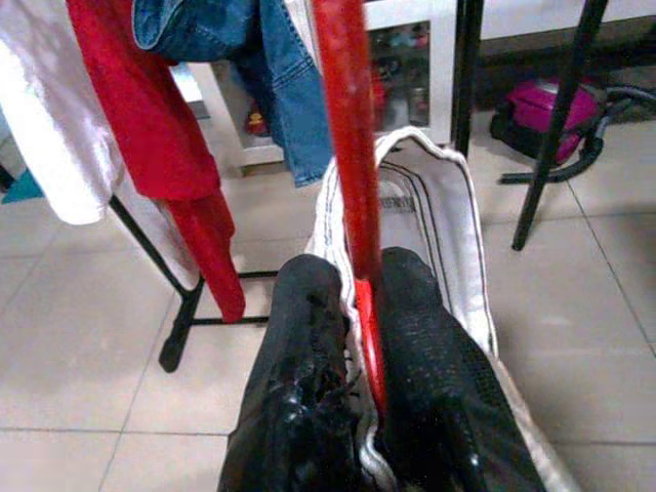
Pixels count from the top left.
estimated depth of point (407,254): 85mm
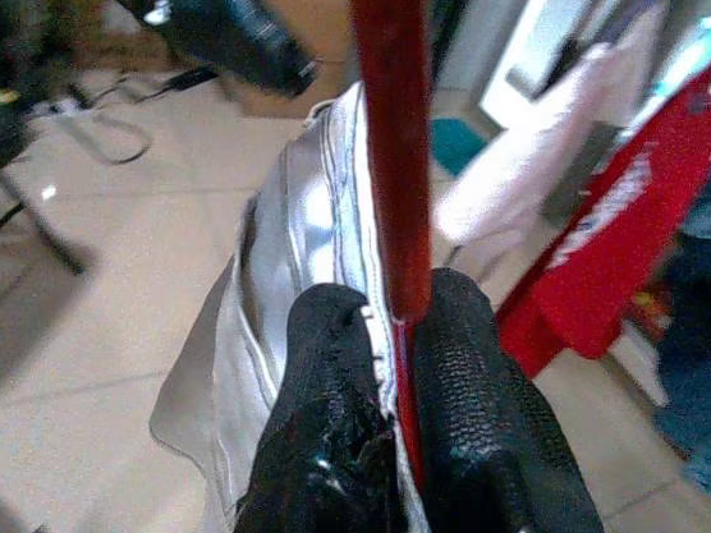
estimated depth of point (560,143): 578mm
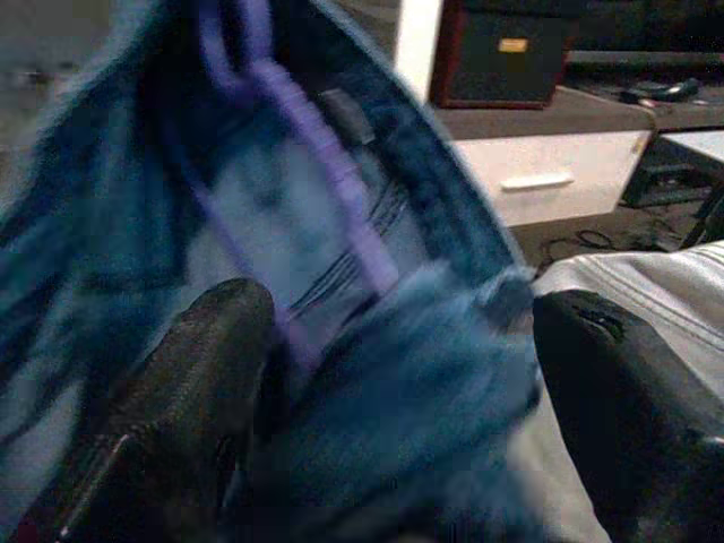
estimated depth of point (465,105): 867mm
